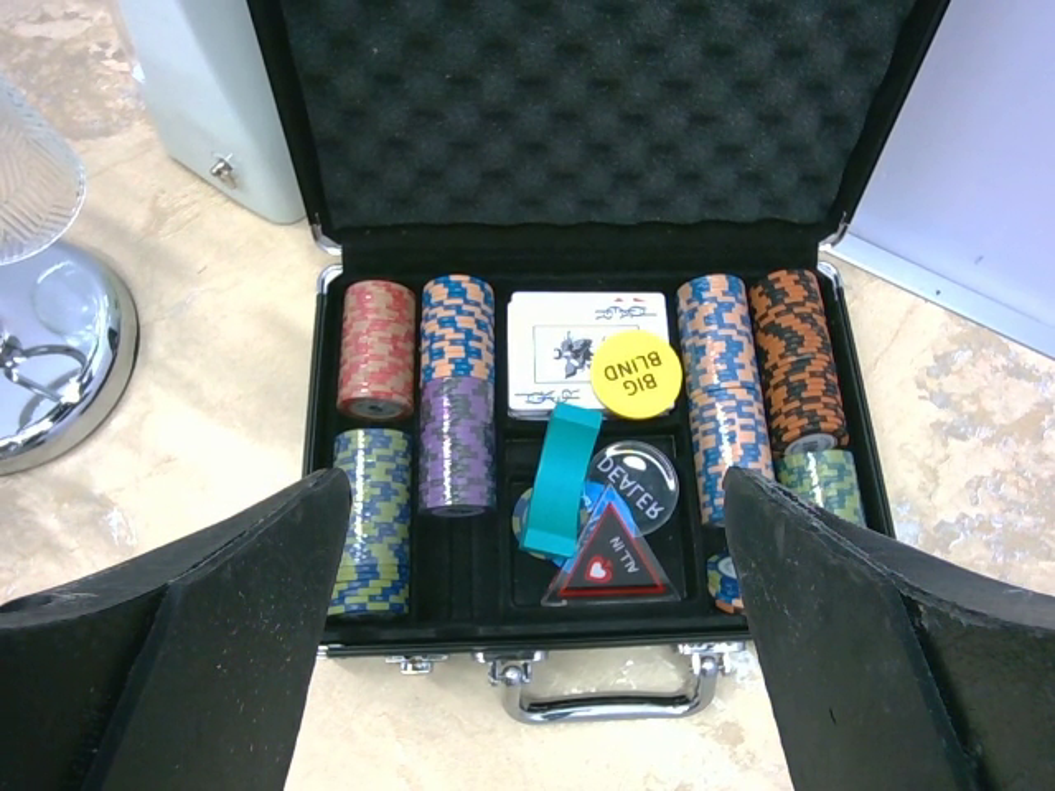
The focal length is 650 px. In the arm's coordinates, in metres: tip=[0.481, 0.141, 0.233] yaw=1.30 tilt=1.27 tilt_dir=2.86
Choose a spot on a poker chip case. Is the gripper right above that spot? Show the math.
Poker chip case: pixel (515, 144)
Where the gripper would land: (521, 588)
Gap right in the picture ~ -0.009 m
Gap up in the picture ~ 0.210 m
Picture right, in the arm's axes = (cos(yaw), sin(yaw)) = (cos(1.30), sin(1.30)) = (0.267, 0.964)
Picture up, in the arm's axes = (-sin(yaw), cos(yaw)) = (-0.964, 0.267)
Move = gap right * picture right + gap up * picture up = -0.009 * (0.267, 0.964) + 0.210 * (-0.964, 0.267) = (-0.205, 0.047) m
Target = tip + move = (0.481, 0.141) + (-0.205, 0.047) = (0.276, 0.188) m
Length of the move = sqrt((-0.205)**2 + 0.047**2) = 0.210 m
Lined up (within 0.02 m)? 0.210 >= 0.02, so no
